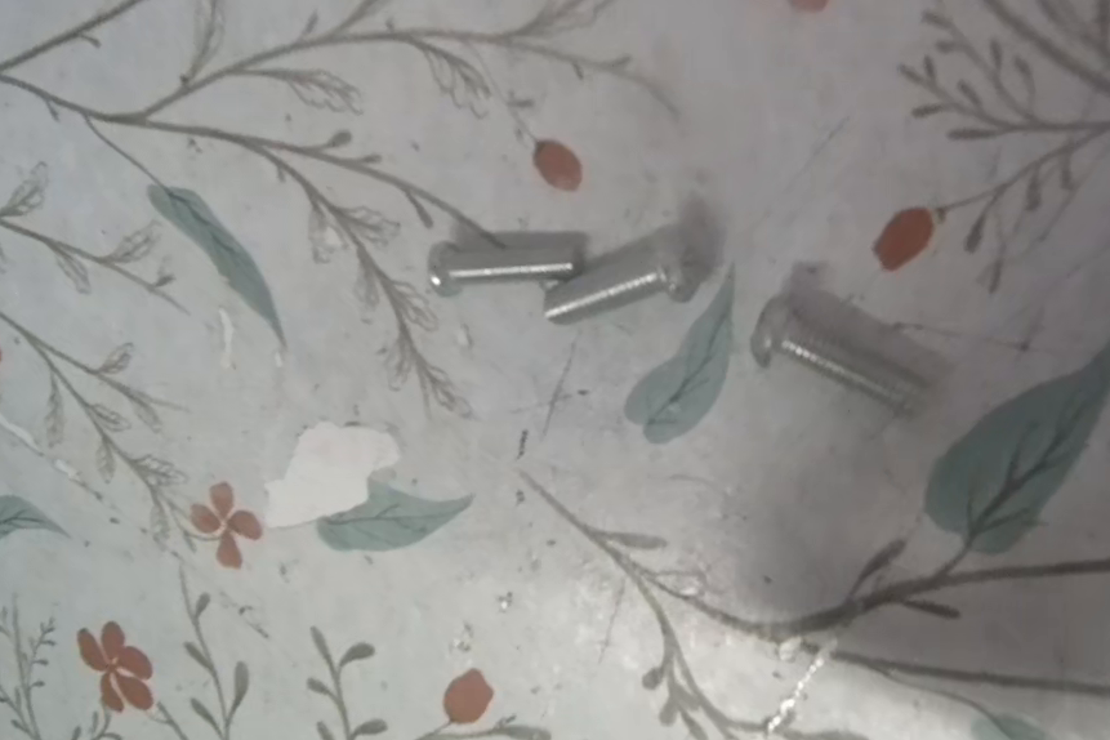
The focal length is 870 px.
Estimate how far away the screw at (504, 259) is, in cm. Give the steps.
True size ≈ 2.5 cm
Edges: (430, 268), (584, 250)
Size in pixels = √((584 - 430)² + (268 - 250)²) = 155 px
Distance from the camera = focal length · true size / size in pixels = 870 · 2.5 / 155 = 14.0 cm
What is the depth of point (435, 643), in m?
0.153
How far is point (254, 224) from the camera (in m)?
0.149
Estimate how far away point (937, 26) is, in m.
0.109
